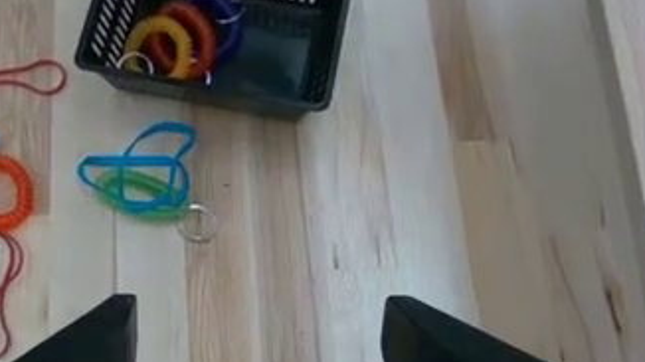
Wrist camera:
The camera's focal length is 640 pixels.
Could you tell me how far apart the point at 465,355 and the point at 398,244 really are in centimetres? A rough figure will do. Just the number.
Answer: 33
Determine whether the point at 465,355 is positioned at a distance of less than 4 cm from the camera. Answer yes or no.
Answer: no
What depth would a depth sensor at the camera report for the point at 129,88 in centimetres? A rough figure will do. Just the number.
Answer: 41
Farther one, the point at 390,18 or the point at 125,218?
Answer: point at 390,18
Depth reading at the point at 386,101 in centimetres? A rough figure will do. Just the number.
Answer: 44
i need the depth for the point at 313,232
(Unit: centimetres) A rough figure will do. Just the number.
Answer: 41
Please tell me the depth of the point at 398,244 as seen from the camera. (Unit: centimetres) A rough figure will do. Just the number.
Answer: 42
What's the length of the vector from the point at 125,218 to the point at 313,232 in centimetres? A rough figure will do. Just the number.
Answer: 12
